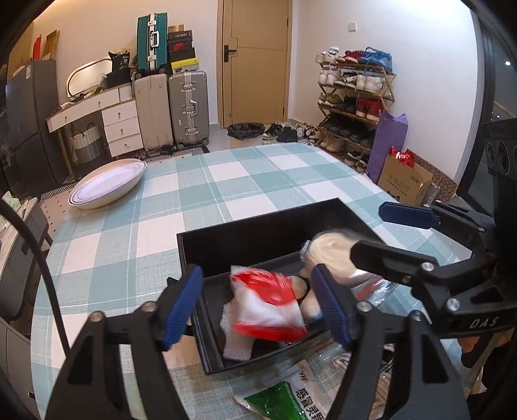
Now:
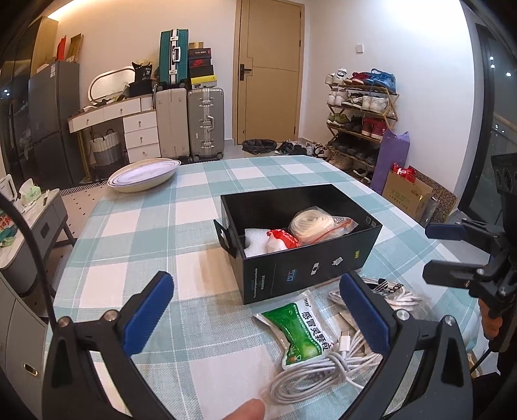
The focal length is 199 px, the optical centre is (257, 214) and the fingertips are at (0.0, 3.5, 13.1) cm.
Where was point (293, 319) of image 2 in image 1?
[284, 401]
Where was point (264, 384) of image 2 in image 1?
out of view
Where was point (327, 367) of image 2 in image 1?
out of view
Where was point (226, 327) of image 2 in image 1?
[203, 408]
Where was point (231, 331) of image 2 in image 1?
[210, 412]
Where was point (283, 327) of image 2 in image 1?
[271, 414]
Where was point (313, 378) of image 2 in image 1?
out of view
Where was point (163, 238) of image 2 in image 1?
[122, 279]
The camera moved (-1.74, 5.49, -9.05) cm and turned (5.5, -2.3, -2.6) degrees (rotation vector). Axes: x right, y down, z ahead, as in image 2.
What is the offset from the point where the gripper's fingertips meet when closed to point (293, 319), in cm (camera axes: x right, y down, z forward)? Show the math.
Same point in image 1: (284, 401)
Lens distortion: too large to triangulate
Depth ≈ 17.8 cm
Right of the camera ≈ 3.6 cm
Down from the camera ≈ 10.5 cm
Offset = (right, down, depth) − fingertips = (3.6, 10.5, 17.8) − (0.0, 3.5, 13.1) = (3.6, 7.0, 4.7) cm
Is that point where the fingertips would close? no
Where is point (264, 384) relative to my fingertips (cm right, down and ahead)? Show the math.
Same point in image 1: out of view, so can't triangulate
Depth ≈ 12.8 cm
Right of the camera ≈ 0.7 cm
Down from the camera ≈ 15.0 cm
Offset = (right, down, depth) − fingertips = (0.7, 15.0, 12.8) − (0.0, 3.5, 13.1) = (0.7, 11.5, -0.3) cm
Is that point where the fingertips would close? no
